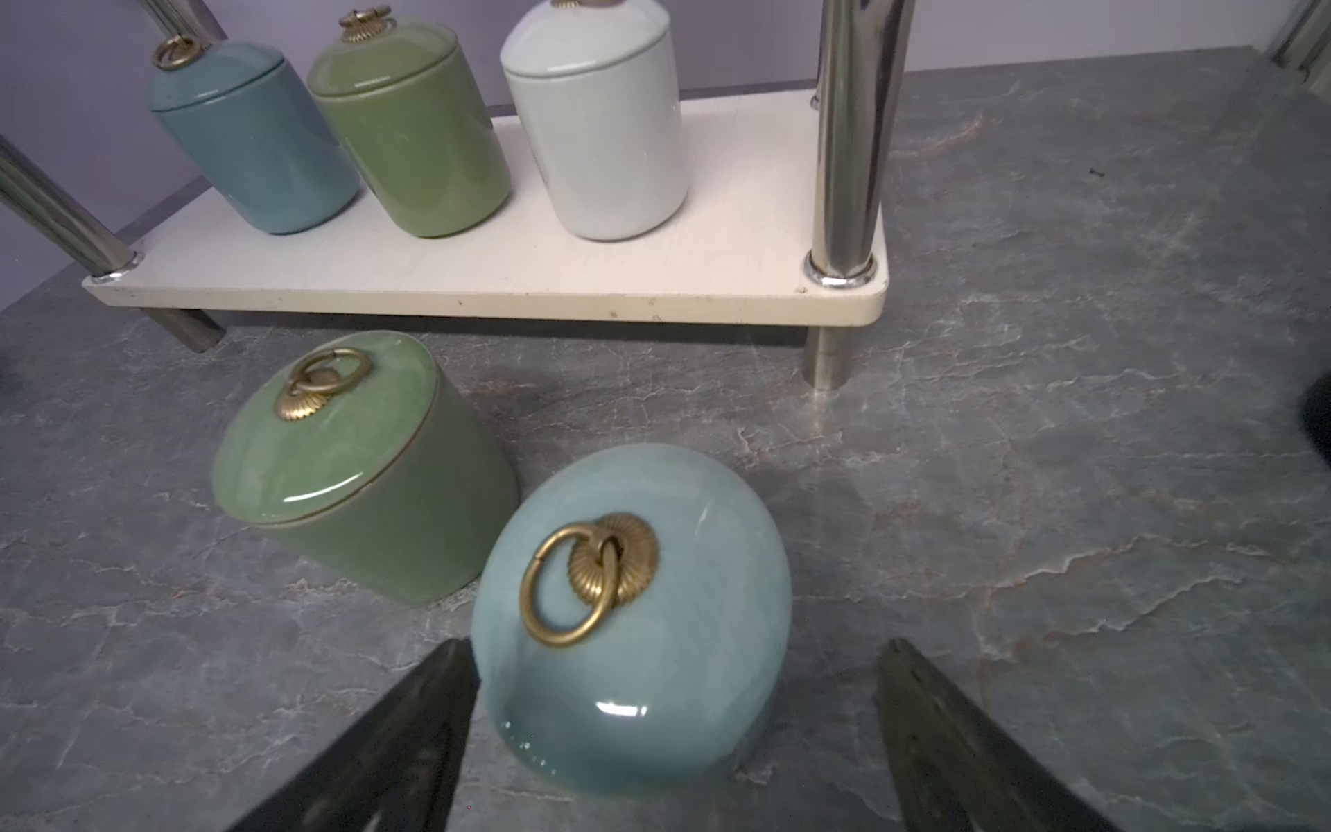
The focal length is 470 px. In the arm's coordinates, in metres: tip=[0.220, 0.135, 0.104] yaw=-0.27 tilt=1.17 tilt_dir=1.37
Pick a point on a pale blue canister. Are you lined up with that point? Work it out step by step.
Pale blue canister: at (625, 619)
Where the gripper would land if lowered vertically: (672, 671)
Offset right in the image ≈ -0.010 m
Offset up in the image ≈ 0.009 m
Image right, in the arm's axes = (cos(yaw), sin(yaw)) = (cos(-0.27), sin(-0.27)) = (0.964, -0.267)
Image up, in the arm's axes = (-sin(yaw), cos(yaw)) = (0.267, 0.964)
Move = offset right × image right + offset up × image up = -0.010 × (0.964, -0.267) + 0.009 × (0.267, 0.964) = (-0.007, 0.011) m
Goal = tip + move = (0.220, 0.135) + (-0.007, 0.011) = (0.213, 0.146) m
Distance to move = √((-0.007)² + 0.011²) = 0.013 m
Lined up (within 0.02 m)? 0.013 < 0.02, so yes
